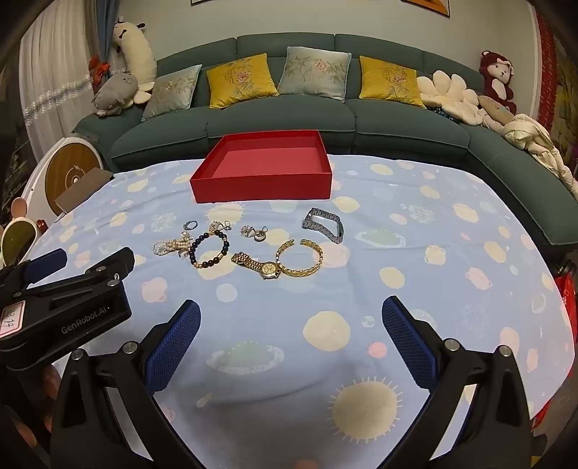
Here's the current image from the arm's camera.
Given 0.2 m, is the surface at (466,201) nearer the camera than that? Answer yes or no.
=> no
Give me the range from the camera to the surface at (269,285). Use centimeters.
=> The camera is 25.0 cm from the surface at (269,285).
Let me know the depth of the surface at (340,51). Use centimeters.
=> Looks like 112.5 cm.
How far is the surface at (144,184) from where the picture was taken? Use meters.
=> The depth is 0.458 m.
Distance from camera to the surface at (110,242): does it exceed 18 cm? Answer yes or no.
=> yes
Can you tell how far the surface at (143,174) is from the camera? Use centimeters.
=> I'd estimate 49.6 cm.
